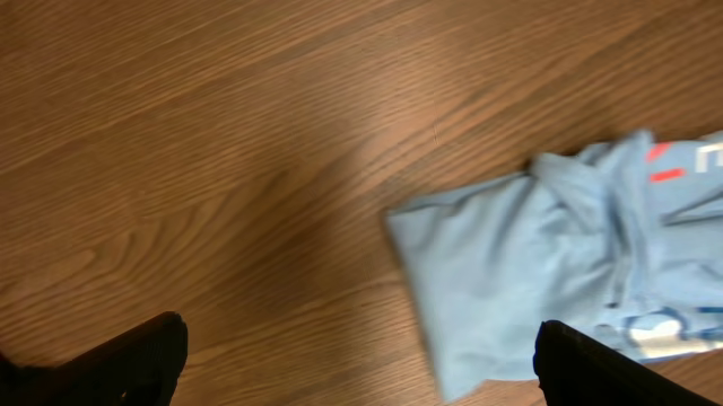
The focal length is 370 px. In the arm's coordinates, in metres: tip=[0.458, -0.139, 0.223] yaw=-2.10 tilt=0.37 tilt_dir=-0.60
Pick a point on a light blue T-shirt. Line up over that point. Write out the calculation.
Light blue T-shirt: pixel (576, 243)
Spot straight below the gripper: (353, 219)
Gap right in the picture ≈ 0.191 m
Gap up in the picture ≈ -0.017 m
Picture right, in the arm's axes = (cos(yaw), sin(yaw)) = (cos(-2.10), sin(-2.10)) = (-0.505, -0.863)
Picture up, in the arm's axes = (-sin(yaw), cos(yaw)) = (0.863, -0.505)
Move = gap right × picture right + gap up × picture up = 0.191 × (-0.505, -0.863) + (-0.017) × (0.863, -0.505) = (-0.111, -0.156) m
Target = tip + move = (0.458, -0.139) + (-0.111, -0.156) = (0.347, -0.295) m
Distance to move = √((-0.111)² + (-0.156)²) = 0.191 m
Lined up already (within 0.02 m)? 0.191 ≥ 0.02, so no
